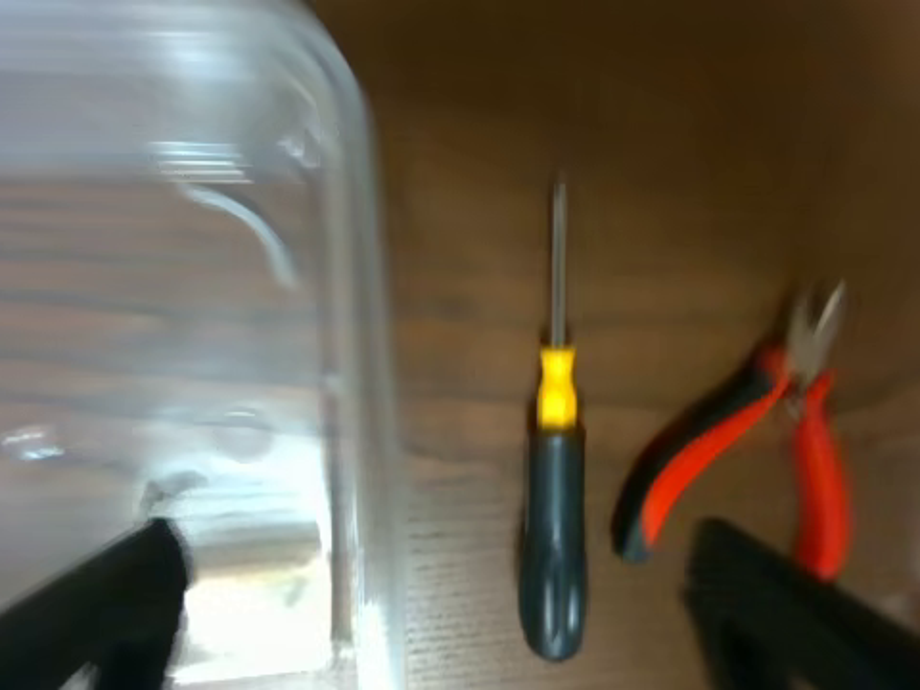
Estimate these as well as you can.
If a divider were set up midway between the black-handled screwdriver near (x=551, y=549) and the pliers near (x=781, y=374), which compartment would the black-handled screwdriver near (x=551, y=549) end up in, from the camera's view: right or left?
left
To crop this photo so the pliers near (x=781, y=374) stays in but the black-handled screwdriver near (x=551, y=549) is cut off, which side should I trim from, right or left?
left
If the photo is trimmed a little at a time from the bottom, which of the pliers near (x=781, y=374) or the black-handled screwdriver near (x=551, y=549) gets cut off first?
the black-handled screwdriver
